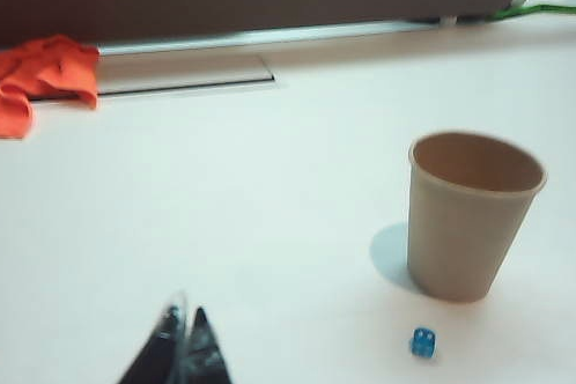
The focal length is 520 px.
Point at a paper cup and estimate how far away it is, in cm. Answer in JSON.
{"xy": [471, 212], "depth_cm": 29.6}
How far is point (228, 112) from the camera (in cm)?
57.7
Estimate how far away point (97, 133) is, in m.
0.536
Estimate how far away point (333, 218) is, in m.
0.415
